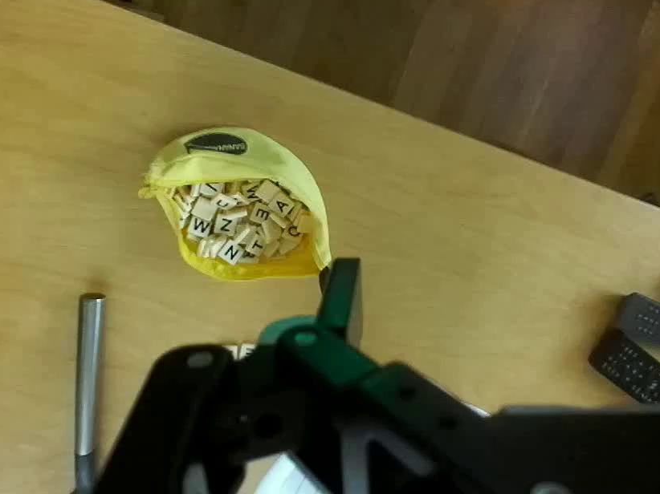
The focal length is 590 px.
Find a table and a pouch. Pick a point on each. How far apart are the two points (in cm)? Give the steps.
Table: pixel (14, 117), depth: about 50.1 cm
Pouch: pixel (239, 167), depth: about 50.6 cm
Gap in the image plane: about 19.4 cm
Depth gap = 50.6 - 50.1 = 0.5 cm
Distance = sqrt(gap in the image plane^2 + depth gap^2) = sqrt(19.4^2 + 0.5^2) = 19.4 cm
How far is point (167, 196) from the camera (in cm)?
51.6
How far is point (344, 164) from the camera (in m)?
0.57
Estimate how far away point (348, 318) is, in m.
0.13
